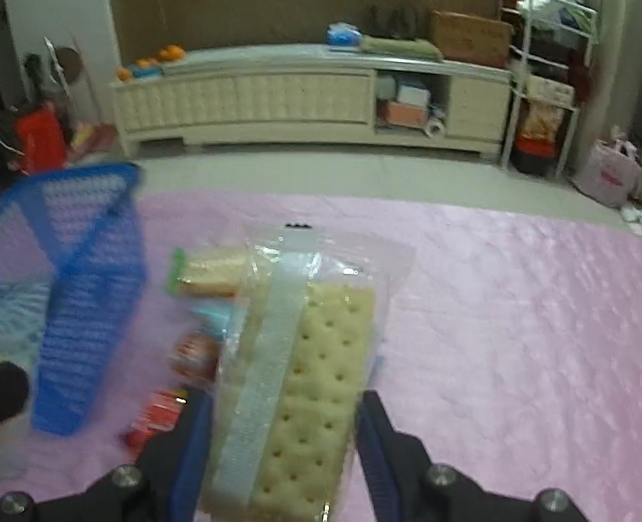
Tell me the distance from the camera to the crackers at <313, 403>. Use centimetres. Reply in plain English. It's roughly 11.4 cm from the lens.
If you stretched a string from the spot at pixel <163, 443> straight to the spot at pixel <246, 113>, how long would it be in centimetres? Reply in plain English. That's roughly 165.5 cm.
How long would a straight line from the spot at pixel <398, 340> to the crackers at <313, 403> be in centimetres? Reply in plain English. About 25.5 cm.
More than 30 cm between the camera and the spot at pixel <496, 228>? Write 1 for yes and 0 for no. 1
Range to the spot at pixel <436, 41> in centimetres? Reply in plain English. Maybe 141.9 cm.
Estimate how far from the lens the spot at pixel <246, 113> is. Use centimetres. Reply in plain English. It's roughly 157.4 cm from the lens.
